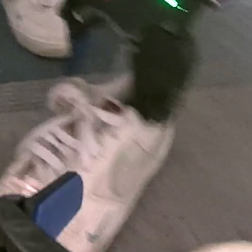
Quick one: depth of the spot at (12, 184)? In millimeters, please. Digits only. 265
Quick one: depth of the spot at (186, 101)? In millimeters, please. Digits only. 484
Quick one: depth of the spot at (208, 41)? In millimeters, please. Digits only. 633
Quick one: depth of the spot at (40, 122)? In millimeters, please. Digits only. 413
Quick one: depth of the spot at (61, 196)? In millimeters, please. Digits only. 116
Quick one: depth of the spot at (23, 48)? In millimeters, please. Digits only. 519
